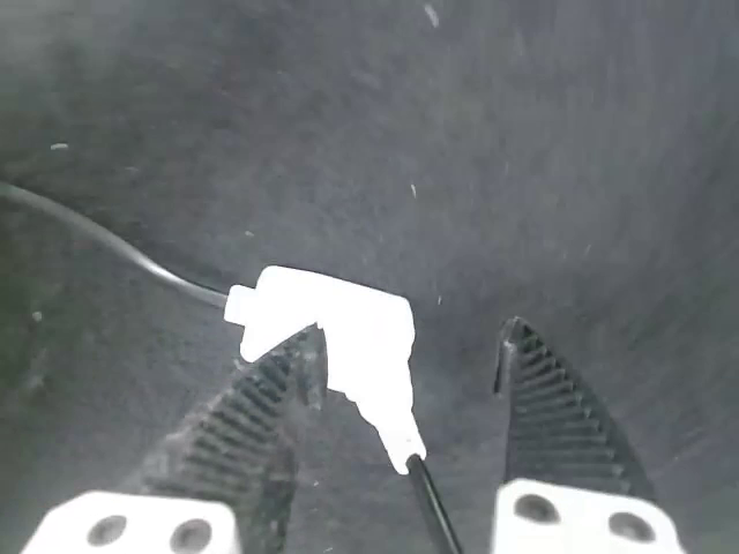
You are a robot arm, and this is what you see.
[request] which is deeper the spot at 484,524 or the spot at 737,146
[reply] the spot at 484,524
[request] does the white plug near 336,329 sit further than 40 cm away from the lens
Return a boolean.
[reply] false
[request] What is the distance between the camera and the black counter near 520,173? (Unit: cm)
[reply] approximately 16.1 cm
[request] Distance of the spot at 316,54 from the lens? (Unit: cm)
[reply] approximately 14.8 cm
[request] What's the depth of the spot at 36,179 in this frame? (Unit: cm)
[reply] approximately 15.8 cm
[request] What's the distance from my viewpoint to the spot at 692,329? (Unit: cm)
[reply] approximately 18.2 cm
[request] Say how far the white plug near 336,329 is from the spot at 692,329. (Unit: cm)
[reply] approximately 12.3 cm
[request] Let me know the depth of the spot at 402,148. (Unit: cm)
[reply] approximately 15.7 cm
